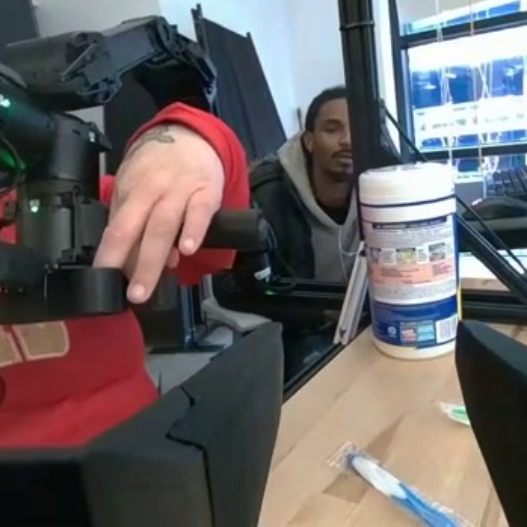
[request] Which direction along each gripper axis, and how far, to get the fingertips on the toothbrush @ (x=387, y=483)? Tell me briefly.
[reply] Travel 30 mm to the right, 226 mm down and 178 mm forward.
